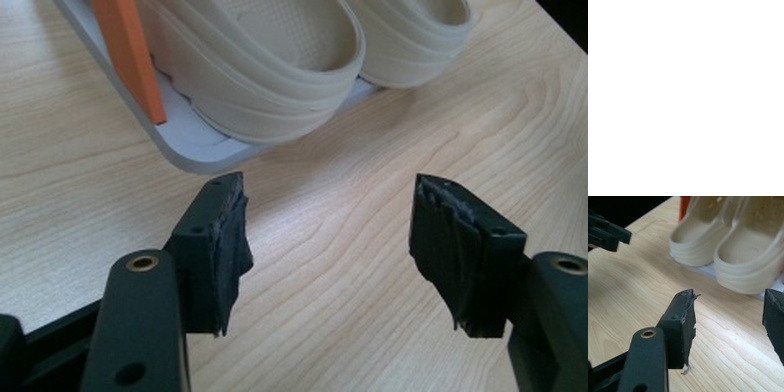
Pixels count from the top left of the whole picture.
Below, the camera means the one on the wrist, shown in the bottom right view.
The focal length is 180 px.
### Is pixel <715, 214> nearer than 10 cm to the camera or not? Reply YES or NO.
NO.

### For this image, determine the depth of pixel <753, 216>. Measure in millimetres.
259

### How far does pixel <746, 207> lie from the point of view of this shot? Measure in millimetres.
253

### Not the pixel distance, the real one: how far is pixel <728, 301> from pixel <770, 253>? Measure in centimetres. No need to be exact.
9

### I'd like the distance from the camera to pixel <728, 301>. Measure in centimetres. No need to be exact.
26

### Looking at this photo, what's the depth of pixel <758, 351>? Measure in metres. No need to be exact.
0.20

